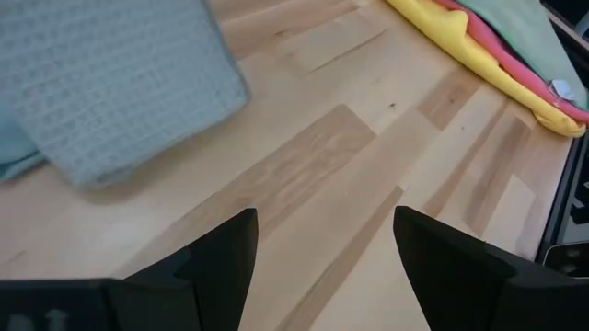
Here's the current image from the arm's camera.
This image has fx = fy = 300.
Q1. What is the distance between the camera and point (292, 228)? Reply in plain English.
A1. I'd estimate 21.1 cm.

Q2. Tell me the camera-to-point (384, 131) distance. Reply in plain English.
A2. Point (384, 131) sits about 28.8 cm away.

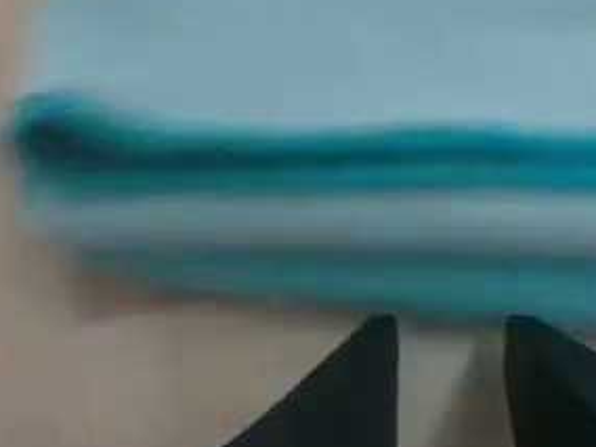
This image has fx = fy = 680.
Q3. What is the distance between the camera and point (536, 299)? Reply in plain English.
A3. I'd estimate 10.6 cm.

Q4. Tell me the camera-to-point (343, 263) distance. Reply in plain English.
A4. Point (343, 263) sits about 11.2 cm away.

